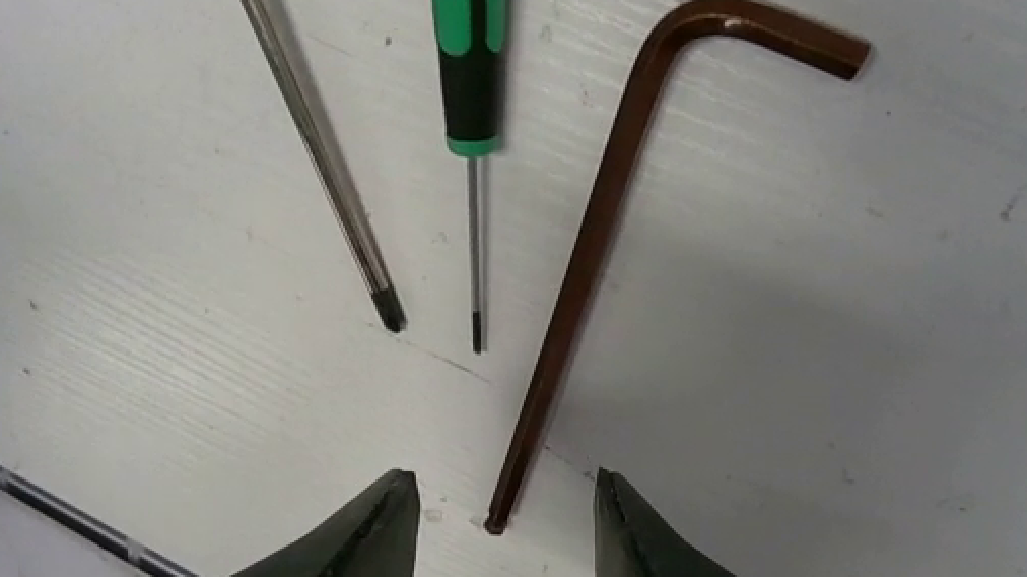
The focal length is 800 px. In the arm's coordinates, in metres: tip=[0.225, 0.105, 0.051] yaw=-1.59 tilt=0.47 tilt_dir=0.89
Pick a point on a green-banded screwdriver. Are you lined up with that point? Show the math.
Green-banded screwdriver: pixel (471, 84)
Where the gripper would land: (579, 375)
Gap right in the image ≈ -0.019 m
Gap up in the image ≈ 0.065 m
Image right, in the arm's axes = (cos(yaw), sin(yaw)) = (cos(-1.59), sin(-1.59)) = (-0.019, -1.000)
Image up, in the arm's axes = (-sin(yaw), cos(yaw)) = (1.000, -0.019)
Move = gap right × image right + gap up × image up = -0.019 × (-0.019, -1.000) + 0.065 × (1.000, -0.019) = (0.065, 0.018) m
Goal = tip + move = (0.225, 0.105) + (0.065, 0.018) = (0.290, 0.123) m
Length of the move = √(0.065² + 0.018²) = 0.067 m
Lined up (within 0.02 m)? 0.067 ≥ 0.02, so no
